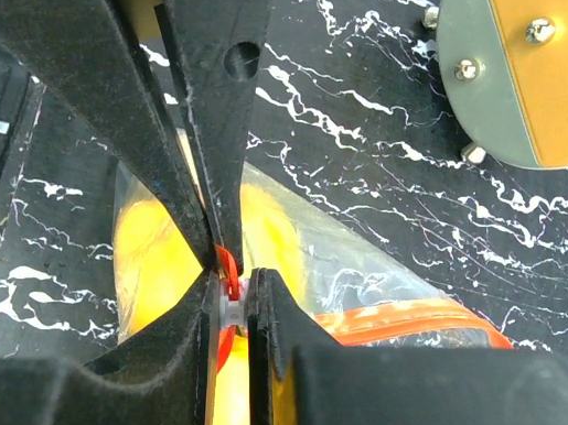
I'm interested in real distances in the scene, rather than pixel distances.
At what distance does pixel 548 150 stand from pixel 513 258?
0.523 ft

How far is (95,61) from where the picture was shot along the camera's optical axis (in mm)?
86

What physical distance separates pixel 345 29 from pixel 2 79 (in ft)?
1.042

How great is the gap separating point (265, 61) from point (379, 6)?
0.159 m

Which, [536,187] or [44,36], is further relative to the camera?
[536,187]

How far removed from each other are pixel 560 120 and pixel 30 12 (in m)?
0.436

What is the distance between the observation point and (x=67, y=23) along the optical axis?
7.6 cm

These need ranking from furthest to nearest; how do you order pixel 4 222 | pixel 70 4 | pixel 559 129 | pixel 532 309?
1. pixel 532 309
2. pixel 559 129
3. pixel 4 222
4. pixel 70 4

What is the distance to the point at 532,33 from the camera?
0.400 meters

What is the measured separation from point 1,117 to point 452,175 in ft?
1.404

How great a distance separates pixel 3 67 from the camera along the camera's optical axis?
346 mm

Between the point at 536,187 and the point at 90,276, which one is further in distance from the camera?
the point at 536,187

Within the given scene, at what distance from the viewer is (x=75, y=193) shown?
35.2 centimetres

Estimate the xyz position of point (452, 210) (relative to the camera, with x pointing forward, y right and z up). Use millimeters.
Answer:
(513, 178, 1)

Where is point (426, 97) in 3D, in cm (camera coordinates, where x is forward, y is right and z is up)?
(52.2, 15.2, 12.4)

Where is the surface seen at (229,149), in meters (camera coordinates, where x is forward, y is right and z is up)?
(0.115, -0.013, 0.015)

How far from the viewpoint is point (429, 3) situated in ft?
1.791

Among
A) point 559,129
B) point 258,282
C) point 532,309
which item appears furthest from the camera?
point 532,309

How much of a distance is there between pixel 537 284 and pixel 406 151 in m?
0.227

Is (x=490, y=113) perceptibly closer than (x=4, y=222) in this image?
No

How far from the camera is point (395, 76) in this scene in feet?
1.663

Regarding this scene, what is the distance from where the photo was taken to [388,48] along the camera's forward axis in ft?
1.672

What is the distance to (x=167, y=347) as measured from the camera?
0.082 meters
